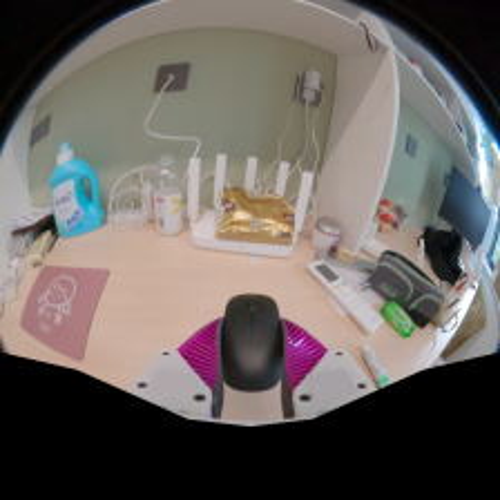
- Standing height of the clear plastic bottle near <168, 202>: 145 millimeters
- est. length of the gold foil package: 147 millimeters
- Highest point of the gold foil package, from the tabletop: 122 millimeters
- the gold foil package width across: 95 millimeters
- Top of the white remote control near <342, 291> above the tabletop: 21 millimeters
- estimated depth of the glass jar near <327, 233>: 432 millimeters
